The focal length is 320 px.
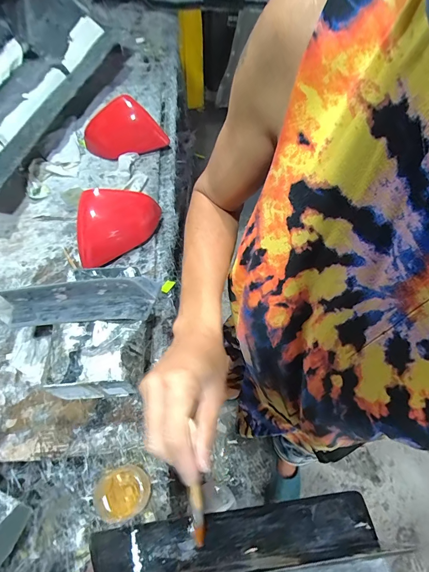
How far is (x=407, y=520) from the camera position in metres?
1.142

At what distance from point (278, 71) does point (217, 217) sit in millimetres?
191

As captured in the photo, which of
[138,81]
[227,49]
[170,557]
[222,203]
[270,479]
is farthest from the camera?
[227,49]

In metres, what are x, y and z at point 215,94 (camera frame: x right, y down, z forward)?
(0.005, -1.340, 2.247)

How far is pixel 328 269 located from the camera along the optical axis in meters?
0.258

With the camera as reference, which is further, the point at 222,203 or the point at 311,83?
the point at 222,203

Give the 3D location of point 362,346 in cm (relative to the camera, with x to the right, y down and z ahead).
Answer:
(11.8, 4.8, 25.6)

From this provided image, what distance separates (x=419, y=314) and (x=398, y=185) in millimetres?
85

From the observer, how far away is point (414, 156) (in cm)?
18.9

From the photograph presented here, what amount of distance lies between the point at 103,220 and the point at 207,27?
1752 millimetres

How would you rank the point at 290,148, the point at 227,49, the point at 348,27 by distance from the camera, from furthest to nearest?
the point at 227,49
the point at 290,148
the point at 348,27

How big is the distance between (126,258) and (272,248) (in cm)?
55.6

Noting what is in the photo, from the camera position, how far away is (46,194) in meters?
0.883

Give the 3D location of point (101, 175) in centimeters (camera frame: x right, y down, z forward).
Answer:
(-32.3, -31.5, 91.8)

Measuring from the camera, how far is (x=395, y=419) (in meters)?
0.275

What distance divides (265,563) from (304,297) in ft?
0.816

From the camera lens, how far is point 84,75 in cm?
96.9

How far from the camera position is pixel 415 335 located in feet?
0.730

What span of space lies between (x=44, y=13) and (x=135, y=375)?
1.171m

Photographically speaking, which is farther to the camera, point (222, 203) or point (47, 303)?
point (47, 303)

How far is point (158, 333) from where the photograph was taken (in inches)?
28.02

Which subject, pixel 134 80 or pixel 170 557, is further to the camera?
pixel 134 80

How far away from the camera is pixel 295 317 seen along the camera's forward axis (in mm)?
313
